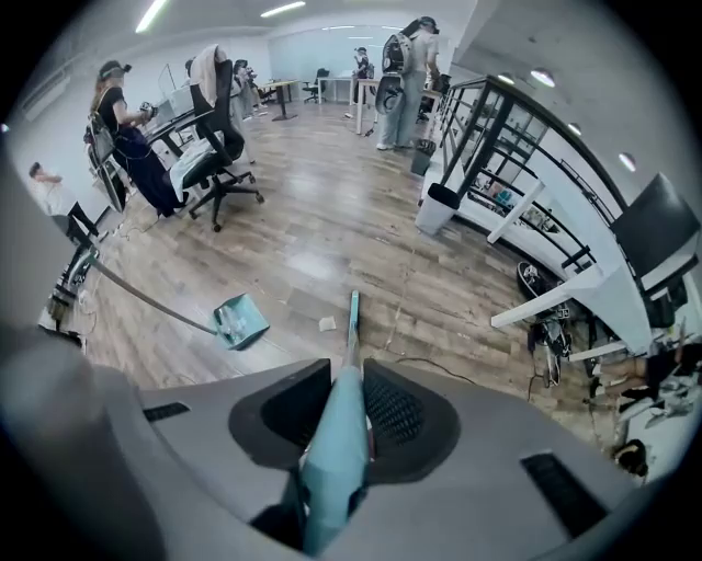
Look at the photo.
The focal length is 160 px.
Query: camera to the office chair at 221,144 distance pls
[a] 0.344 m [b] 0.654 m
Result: [b] 0.654 m
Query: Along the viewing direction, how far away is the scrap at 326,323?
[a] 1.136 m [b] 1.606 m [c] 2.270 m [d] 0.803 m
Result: [d] 0.803 m
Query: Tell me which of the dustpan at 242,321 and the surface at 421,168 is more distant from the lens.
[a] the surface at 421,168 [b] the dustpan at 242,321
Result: [a] the surface at 421,168
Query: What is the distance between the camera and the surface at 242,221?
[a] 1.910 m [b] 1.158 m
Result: [b] 1.158 m
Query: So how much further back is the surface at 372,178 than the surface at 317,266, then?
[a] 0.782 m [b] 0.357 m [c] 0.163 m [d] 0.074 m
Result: [b] 0.357 m
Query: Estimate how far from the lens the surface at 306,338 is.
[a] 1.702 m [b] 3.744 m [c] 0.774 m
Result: [c] 0.774 m
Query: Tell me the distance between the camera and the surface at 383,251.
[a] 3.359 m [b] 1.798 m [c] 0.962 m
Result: [c] 0.962 m
